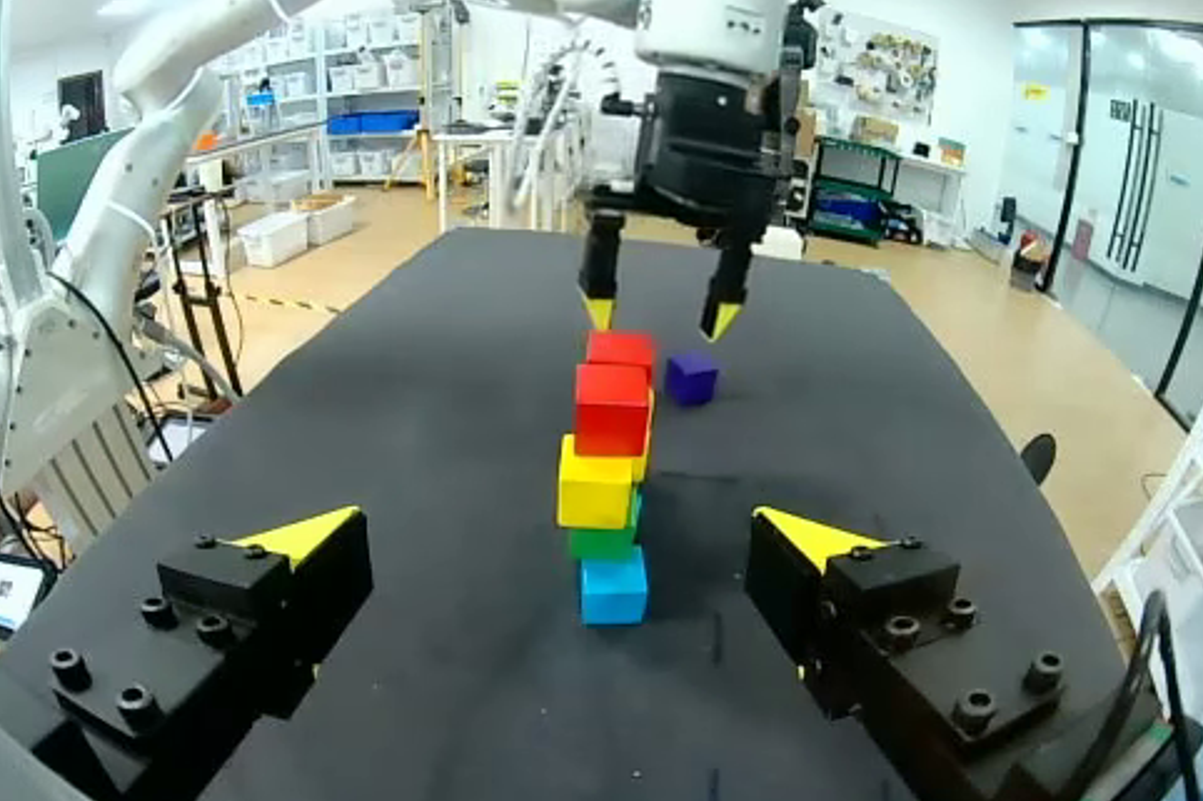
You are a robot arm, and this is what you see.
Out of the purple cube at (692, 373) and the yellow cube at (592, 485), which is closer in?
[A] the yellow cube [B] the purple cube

A

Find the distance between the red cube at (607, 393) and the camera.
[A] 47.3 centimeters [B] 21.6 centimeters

B

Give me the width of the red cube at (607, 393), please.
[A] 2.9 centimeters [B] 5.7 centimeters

A

